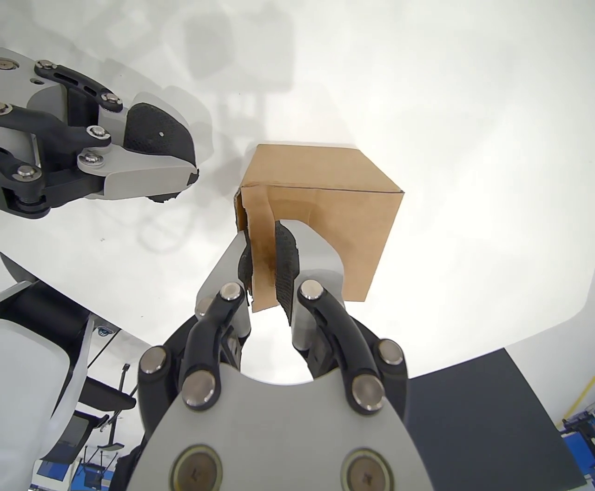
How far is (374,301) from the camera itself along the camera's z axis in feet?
0.910

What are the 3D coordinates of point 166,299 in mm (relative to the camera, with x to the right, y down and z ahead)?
(-149, 78, 280)

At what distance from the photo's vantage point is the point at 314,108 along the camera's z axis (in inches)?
6.26

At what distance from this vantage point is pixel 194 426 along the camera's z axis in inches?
2.07

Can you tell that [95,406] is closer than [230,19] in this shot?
No

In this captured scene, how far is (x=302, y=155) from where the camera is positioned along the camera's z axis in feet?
0.502

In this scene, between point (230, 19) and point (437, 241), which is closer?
point (230, 19)

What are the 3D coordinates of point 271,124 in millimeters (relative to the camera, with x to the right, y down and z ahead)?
(-11, -85, 166)

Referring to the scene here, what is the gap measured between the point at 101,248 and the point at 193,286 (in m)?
0.102

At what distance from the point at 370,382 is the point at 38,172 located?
0.137m

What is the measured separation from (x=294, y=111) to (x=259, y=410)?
173 millimetres

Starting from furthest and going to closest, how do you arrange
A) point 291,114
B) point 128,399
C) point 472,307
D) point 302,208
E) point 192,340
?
point 128,399
point 472,307
point 291,114
point 302,208
point 192,340

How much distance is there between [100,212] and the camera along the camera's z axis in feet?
0.688

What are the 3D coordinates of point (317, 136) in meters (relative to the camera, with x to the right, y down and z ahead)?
(0.025, -0.078, 0.170)

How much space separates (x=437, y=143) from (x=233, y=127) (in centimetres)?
16.2

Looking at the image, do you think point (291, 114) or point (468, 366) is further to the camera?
point (468, 366)

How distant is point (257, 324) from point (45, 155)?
0.277 metres

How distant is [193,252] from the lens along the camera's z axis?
0.776 feet

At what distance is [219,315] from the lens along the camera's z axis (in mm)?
76

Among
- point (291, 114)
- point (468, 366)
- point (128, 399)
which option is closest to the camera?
point (291, 114)

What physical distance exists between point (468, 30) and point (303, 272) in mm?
193

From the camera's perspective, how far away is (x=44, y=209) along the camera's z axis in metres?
0.089

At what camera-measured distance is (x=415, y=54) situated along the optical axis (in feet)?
0.451
